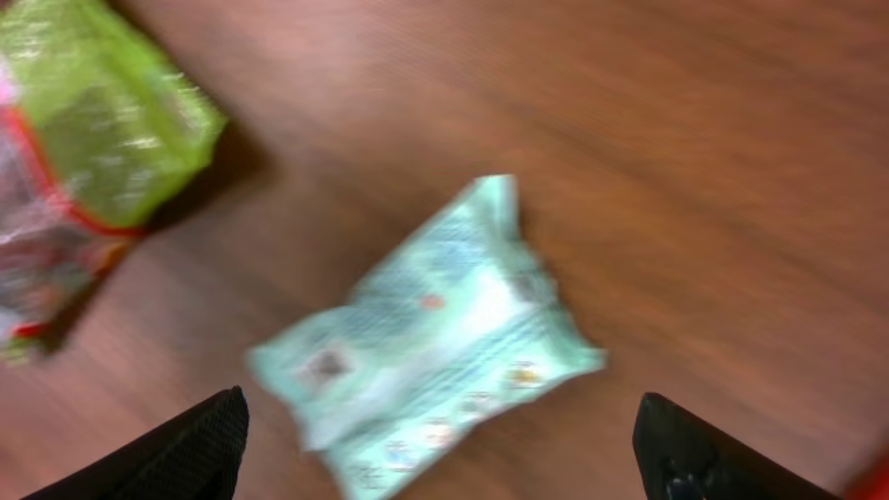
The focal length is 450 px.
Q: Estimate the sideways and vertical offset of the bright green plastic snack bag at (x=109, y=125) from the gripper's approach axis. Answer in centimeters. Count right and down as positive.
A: [-14.9, -3.9]
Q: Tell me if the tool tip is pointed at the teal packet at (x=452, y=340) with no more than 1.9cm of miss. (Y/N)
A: N.
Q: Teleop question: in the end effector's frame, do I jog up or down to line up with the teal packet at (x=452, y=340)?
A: down
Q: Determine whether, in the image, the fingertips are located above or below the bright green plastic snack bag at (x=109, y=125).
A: Below.
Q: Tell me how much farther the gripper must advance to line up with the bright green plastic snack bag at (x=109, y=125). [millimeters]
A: 131
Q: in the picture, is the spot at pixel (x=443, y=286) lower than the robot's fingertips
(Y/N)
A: N.
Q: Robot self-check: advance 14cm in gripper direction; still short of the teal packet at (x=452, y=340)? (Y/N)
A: N.
